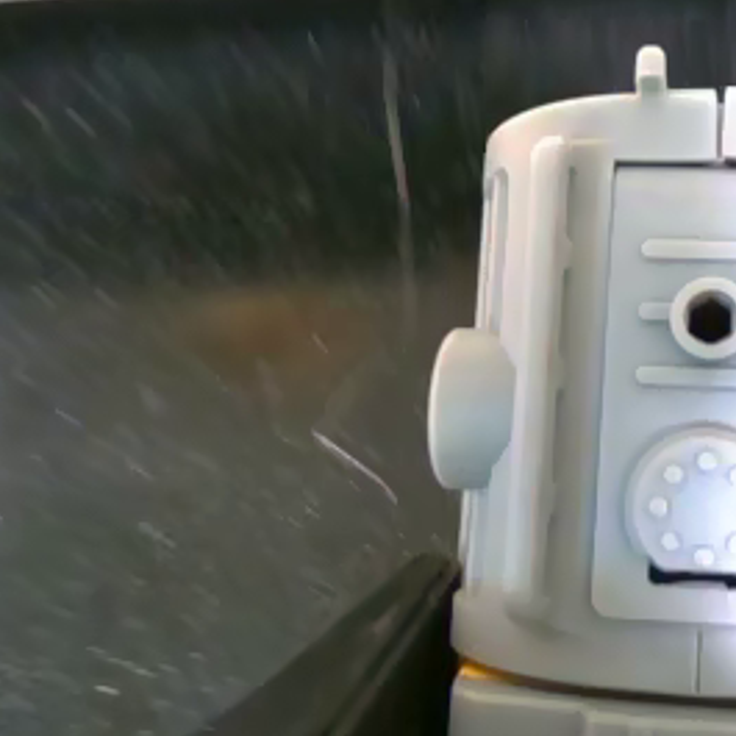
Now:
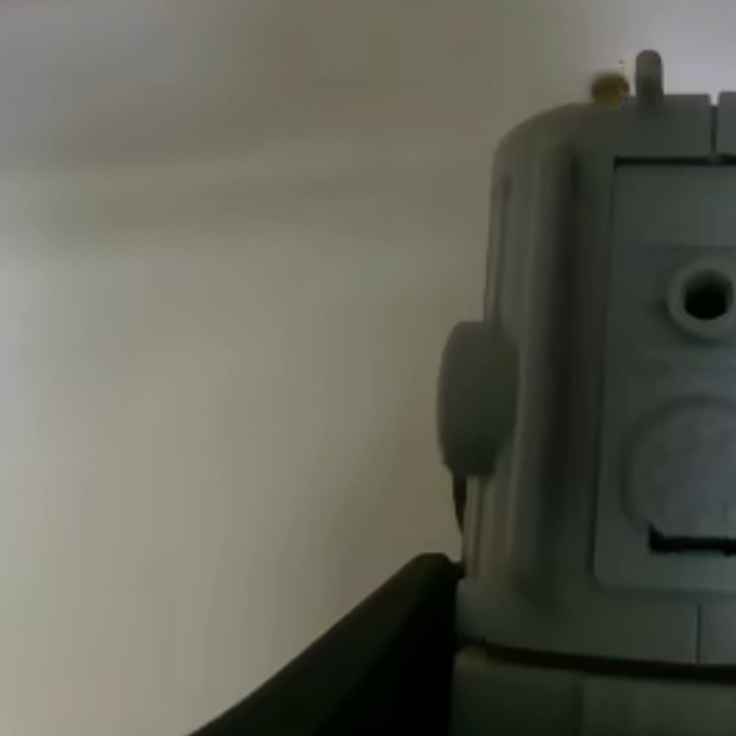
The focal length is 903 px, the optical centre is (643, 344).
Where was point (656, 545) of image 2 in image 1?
moved
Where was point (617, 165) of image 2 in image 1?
moved
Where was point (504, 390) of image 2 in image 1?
moved
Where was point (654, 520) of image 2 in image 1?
moved
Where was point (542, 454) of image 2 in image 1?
moved
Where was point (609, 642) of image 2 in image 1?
moved
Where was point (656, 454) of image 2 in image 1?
moved
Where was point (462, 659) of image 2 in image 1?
on the gripper
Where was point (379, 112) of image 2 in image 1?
out of view
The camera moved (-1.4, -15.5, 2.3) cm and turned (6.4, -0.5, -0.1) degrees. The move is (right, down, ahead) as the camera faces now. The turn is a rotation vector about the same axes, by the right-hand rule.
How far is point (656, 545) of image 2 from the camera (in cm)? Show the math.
Match in image 1: it moved, so can't triangulate
Depth ~ 7.7 cm
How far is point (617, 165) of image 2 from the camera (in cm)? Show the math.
Match in image 1: it moved, so can't triangulate
Depth ~ 8.4 cm
